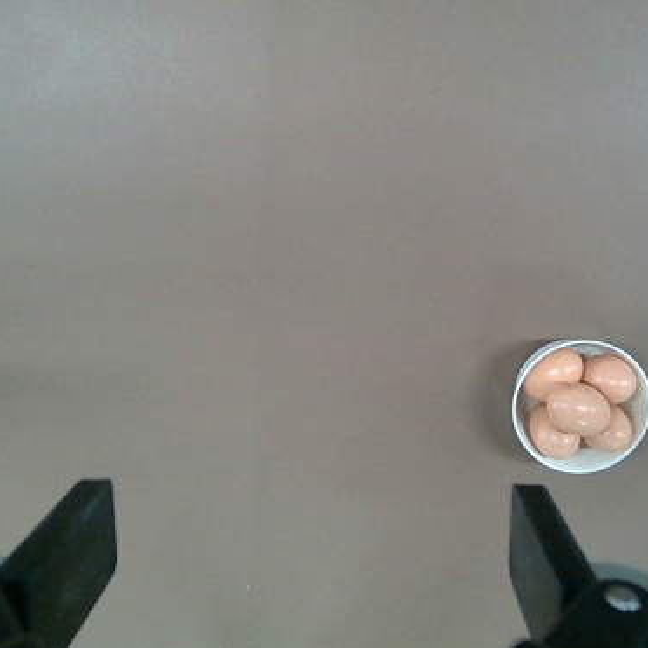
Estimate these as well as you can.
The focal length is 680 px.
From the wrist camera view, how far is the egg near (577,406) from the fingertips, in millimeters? Looks like 436 millimeters.
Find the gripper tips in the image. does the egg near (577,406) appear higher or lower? In the image, the egg near (577,406) appears higher than the gripper tips.
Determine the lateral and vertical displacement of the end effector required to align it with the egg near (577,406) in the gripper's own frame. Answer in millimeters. The gripper should go 190 millimeters right and 110 millimeters down.
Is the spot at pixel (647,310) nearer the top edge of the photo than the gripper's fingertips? Yes.
